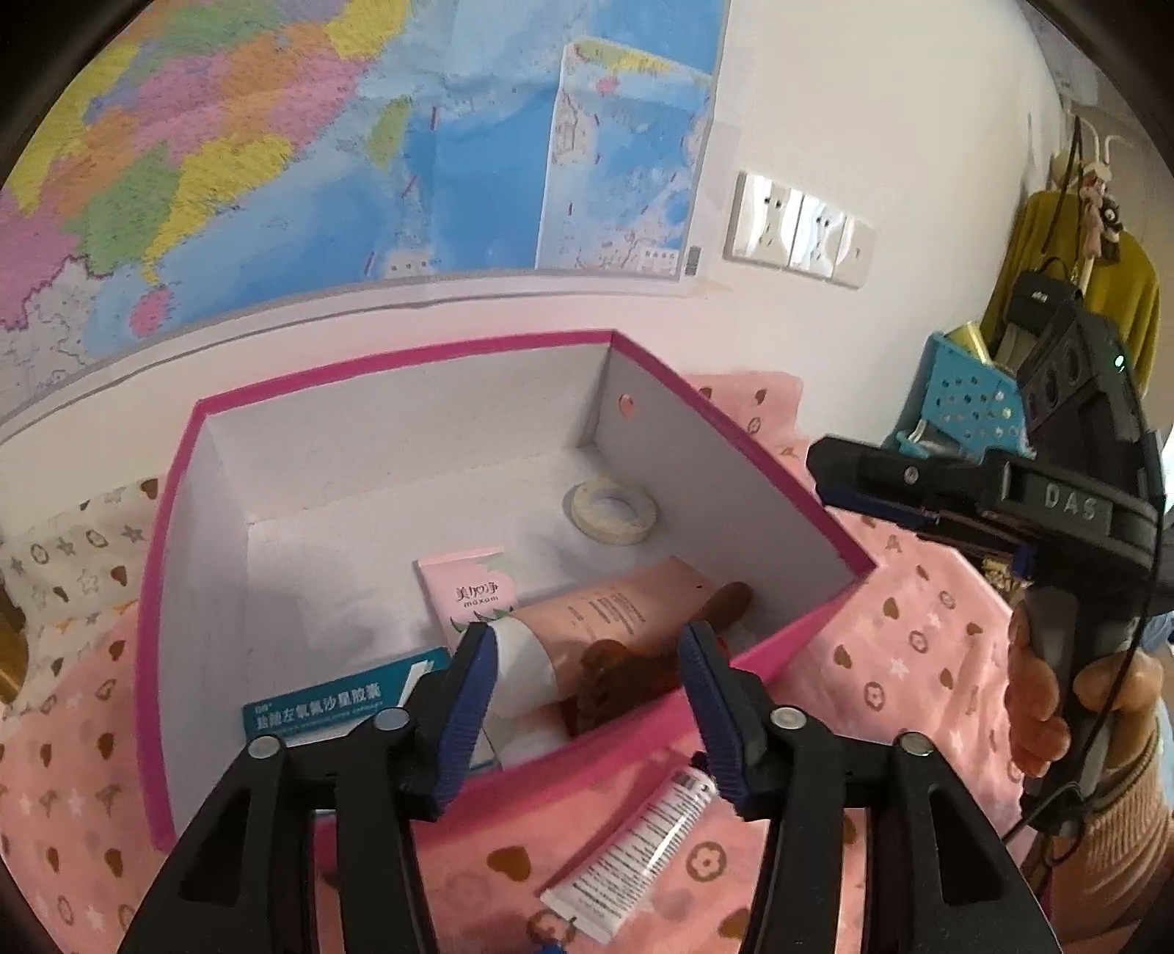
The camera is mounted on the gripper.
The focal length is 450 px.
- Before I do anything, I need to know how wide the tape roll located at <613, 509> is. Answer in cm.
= 6.0
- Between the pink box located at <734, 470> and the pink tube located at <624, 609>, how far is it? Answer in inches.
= 3.8
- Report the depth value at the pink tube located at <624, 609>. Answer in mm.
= 213
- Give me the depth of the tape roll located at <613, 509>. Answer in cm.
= 31.3
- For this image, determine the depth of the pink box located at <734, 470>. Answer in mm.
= 239
